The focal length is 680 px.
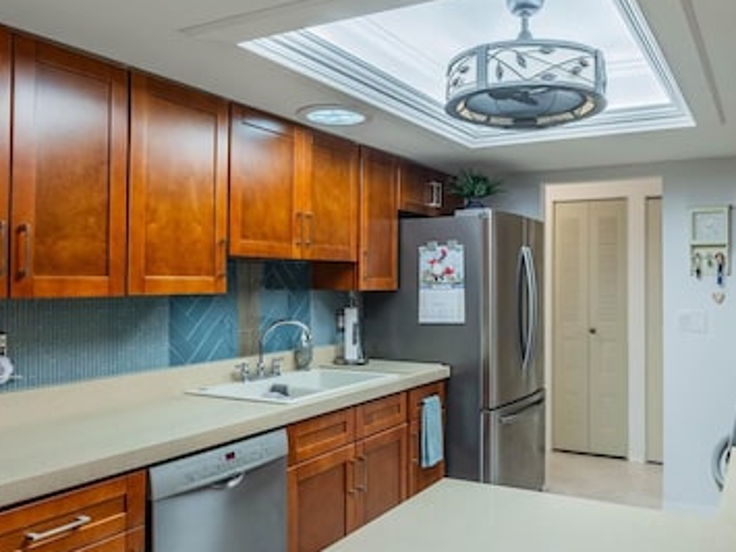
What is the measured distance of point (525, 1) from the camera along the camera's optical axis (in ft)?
7.06

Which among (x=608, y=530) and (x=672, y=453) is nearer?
(x=608, y=530)

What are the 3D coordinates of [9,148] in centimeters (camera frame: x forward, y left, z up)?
(200, 99, 36)

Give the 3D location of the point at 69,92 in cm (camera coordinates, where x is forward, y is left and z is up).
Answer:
(215, 90, 56)

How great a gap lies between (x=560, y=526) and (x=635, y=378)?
154 inches

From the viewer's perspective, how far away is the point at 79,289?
2182 millimetres

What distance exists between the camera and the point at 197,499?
6.84ft

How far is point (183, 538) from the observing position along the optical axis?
2.05 m

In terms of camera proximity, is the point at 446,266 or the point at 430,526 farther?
the point at 446,266

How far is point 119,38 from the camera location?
205 cm

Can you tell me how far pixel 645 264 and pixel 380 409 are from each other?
8.69 feet

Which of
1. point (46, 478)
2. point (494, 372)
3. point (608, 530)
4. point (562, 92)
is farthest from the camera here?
point (494, 372)

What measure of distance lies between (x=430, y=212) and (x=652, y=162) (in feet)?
4.28

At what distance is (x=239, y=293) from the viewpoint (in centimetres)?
313

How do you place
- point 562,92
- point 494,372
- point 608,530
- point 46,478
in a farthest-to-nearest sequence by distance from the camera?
point 494,372, point 562,92, point 46,478, point 608,530

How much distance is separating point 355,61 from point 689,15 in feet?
3.83

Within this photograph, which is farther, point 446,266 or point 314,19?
point 446,266

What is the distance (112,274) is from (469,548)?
1.60m

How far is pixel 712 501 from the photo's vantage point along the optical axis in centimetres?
359

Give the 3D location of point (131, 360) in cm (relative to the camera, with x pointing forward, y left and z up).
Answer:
(264, 87, -31)

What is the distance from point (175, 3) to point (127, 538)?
141 centimetres

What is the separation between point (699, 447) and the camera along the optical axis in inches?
142

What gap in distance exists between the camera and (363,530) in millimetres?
1218
